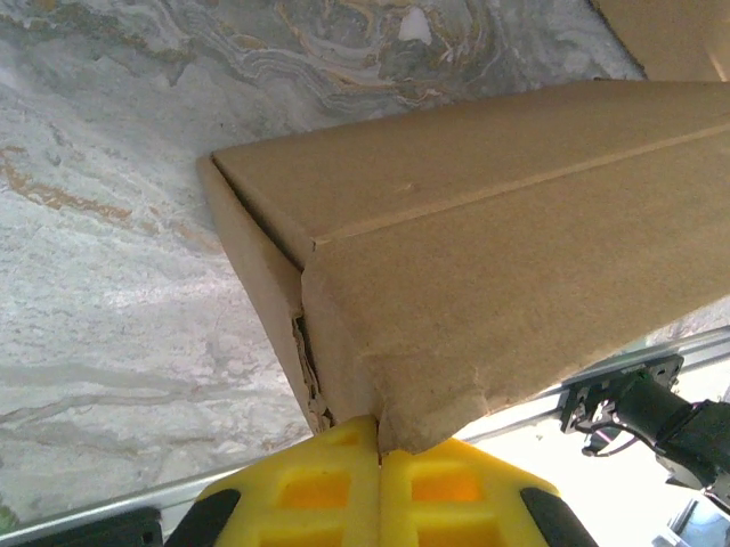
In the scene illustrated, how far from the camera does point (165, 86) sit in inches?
8.22

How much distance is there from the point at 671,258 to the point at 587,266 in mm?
26

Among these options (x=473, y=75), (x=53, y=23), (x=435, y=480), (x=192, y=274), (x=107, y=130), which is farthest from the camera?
(x=473, y=75)

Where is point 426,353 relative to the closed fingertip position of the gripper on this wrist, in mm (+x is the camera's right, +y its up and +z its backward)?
(10, 19, 5)

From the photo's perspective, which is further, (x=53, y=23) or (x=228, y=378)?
(x=228, y=378)

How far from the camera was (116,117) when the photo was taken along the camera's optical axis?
8.09 inches

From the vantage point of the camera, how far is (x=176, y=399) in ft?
0.913

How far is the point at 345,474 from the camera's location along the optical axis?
6.9cm

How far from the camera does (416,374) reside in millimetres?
84

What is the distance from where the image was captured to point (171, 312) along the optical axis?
254mm

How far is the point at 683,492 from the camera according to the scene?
0.824 meters

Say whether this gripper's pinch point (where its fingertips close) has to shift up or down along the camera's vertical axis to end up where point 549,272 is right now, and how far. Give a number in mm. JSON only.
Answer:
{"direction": "up", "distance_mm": 35}

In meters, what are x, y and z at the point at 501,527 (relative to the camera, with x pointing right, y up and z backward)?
(0.016, -0.032, -0.056)

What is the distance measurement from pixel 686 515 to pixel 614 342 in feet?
3.406

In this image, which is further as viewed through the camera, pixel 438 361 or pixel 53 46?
pixel 53 46

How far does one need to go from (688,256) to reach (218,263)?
22.0cm

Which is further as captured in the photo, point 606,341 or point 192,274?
point 192,274

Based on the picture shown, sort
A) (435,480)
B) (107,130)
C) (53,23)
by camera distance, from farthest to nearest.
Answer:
(107,130)
(53,23)
(435,480)

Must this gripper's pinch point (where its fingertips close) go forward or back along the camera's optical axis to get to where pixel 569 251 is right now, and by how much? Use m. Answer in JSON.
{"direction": "forward", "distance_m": 0.023}

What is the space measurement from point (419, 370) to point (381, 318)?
15 millimetres

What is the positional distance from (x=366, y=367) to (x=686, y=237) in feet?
0.330

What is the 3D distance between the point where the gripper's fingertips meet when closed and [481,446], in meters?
0.403

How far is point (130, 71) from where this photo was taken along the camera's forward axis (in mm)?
201

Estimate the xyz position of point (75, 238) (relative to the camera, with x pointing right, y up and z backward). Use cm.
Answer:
(-14.5, 1.7, -21.8)

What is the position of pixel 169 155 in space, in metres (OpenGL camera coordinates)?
(-0.100, 0.059, -0.222)

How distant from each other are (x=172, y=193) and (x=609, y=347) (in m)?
0.211

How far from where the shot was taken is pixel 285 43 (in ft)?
0.737
